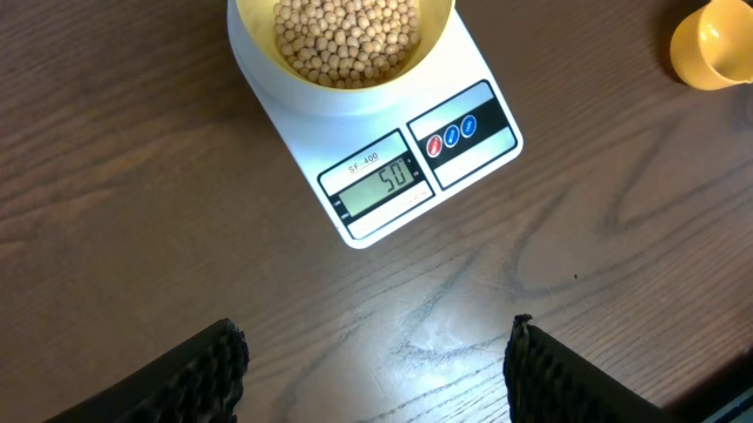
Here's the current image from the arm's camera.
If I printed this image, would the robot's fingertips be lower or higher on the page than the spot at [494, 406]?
Higher.
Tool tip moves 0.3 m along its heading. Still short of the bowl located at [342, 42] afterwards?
No.
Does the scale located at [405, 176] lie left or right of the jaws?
Right.
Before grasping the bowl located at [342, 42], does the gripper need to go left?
Yes.
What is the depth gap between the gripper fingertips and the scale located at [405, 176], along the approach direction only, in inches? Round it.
7 in.
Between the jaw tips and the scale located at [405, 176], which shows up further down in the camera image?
The jaw tips.
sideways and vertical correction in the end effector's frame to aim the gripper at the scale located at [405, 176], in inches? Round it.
Right by 1 in; down by 1 in.
